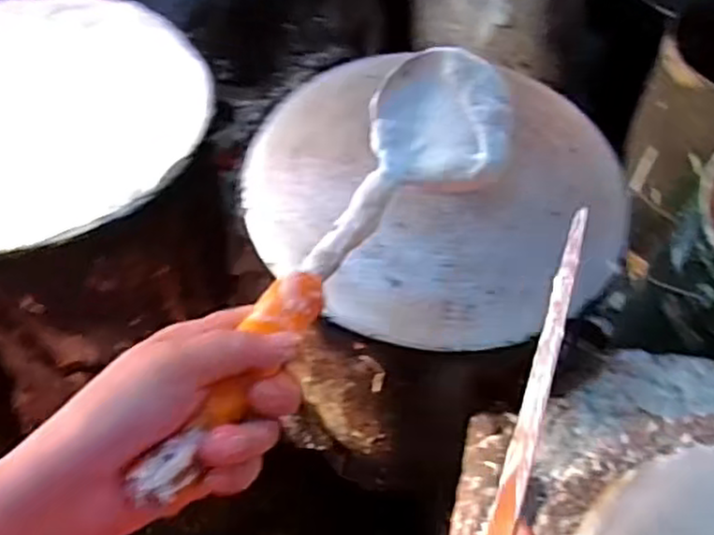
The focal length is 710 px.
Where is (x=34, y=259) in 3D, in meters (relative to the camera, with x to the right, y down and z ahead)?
(-0.337, -0.008, 0.742)

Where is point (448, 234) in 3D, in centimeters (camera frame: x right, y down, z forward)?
(8.8, -3.2, 68.0)

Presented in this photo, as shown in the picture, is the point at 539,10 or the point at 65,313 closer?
the point at 65,313

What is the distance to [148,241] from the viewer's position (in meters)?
0.768

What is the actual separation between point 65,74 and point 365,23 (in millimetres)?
560

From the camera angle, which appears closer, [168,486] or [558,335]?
[168,486]

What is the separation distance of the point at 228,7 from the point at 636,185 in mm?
695

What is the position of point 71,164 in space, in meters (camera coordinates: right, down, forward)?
(-0.305, -0.111, 0.759)

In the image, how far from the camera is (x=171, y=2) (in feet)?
3.804

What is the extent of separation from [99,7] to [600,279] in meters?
0.673

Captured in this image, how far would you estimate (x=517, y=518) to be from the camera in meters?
0.488

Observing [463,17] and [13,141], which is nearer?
[13,141]

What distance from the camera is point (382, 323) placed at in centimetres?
63.1

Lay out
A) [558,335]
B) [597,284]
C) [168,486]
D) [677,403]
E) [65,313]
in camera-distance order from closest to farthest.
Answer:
[168,486] → [558,335] → [597,284] → [677,403] → [65,313]

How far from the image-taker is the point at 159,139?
772mm

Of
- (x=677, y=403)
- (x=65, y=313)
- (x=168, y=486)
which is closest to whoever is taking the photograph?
(x=168, y=486)

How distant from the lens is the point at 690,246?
2.741 ft

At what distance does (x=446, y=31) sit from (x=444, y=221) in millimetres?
534

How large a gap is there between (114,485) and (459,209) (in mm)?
482

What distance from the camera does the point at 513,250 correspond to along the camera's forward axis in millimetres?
686

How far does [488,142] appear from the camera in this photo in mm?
505

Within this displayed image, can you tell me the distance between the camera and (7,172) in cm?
75.5

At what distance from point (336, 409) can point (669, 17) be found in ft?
2.457
